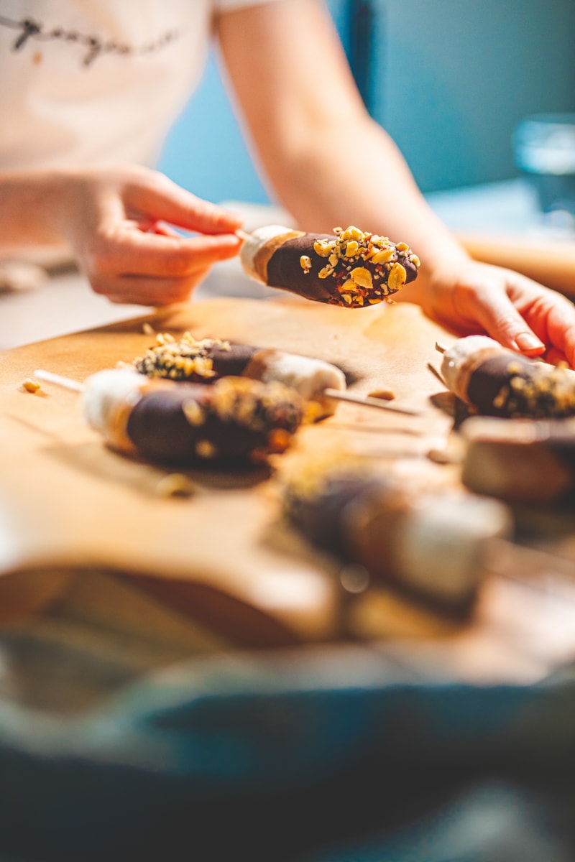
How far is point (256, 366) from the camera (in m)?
0.63
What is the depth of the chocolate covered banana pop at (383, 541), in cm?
48.2
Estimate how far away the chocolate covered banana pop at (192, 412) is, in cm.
55.4
